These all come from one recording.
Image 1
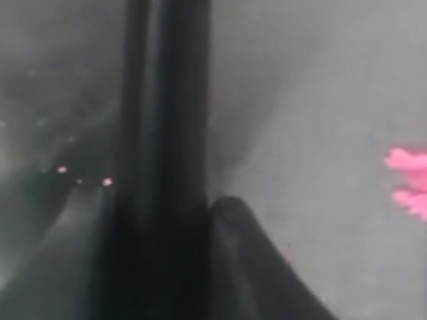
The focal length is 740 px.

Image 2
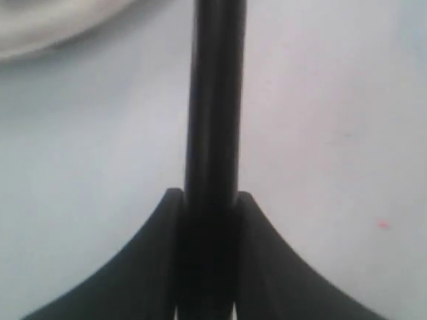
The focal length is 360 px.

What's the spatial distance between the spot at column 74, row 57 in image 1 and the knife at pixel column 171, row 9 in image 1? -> roughly 21 millimetres
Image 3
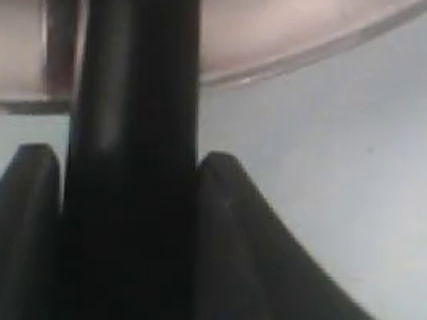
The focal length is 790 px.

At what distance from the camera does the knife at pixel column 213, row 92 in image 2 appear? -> roughly 106 millimetres
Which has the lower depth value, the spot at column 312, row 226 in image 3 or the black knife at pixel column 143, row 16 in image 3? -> the black knife at pixel column 143, row 16 in image 3
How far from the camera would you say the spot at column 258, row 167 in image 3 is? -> roughly 168 millimetres
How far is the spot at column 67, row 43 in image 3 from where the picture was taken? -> roughly 133 millimetres
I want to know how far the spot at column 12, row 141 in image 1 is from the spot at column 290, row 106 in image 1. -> roughly 48 millimetres
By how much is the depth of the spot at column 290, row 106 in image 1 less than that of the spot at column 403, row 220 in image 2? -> 131 millimetres
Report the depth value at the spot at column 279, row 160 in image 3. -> roughly 168 millimetres
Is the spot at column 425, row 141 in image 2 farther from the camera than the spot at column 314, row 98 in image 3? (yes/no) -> yes
